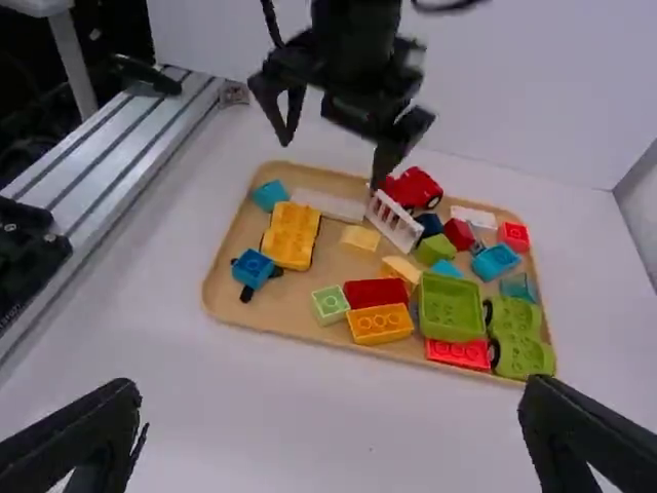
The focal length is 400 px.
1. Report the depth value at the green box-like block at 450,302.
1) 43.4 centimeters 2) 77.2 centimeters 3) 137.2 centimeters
1)
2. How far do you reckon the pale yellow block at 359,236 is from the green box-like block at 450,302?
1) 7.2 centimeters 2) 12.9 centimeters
2)
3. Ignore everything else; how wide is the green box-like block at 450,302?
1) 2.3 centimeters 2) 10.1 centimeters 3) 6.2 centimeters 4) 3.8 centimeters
3)
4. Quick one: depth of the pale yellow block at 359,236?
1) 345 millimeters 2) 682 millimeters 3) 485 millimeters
3)
